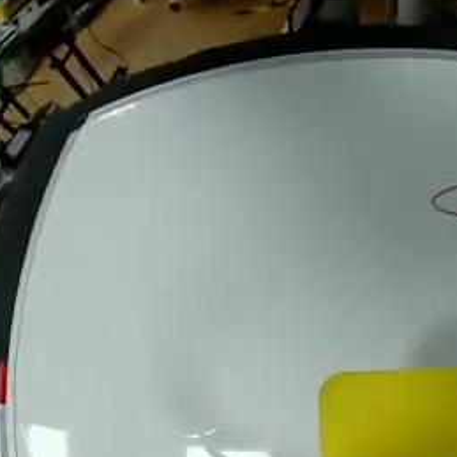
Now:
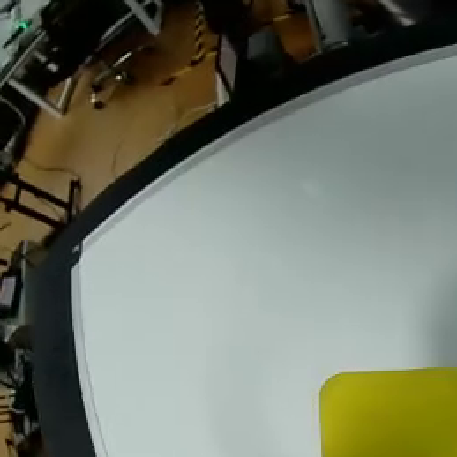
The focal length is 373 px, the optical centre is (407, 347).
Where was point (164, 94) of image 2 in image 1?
[235, 22]
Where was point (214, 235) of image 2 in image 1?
[188, 144]
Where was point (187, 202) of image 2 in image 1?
[184, 109]
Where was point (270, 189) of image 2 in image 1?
[252, 121]
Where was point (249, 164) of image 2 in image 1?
[247, 95]
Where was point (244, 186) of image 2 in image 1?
[233, 111]
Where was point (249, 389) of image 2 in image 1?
[152, 286]
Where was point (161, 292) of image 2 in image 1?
[126, 177]
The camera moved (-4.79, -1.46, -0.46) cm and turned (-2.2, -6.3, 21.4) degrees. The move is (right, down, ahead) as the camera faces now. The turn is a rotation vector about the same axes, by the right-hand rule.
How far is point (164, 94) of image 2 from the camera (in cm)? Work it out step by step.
Same point in image 1: (235, 22)
Lens distortion: too large to triangulate
Estimated depth: about 123.7 cm
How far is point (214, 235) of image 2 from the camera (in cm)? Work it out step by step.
Same point in image 1: (188, 144)
Lens distortion: too large to triangulate
Estimated depth: about 23.5 cm
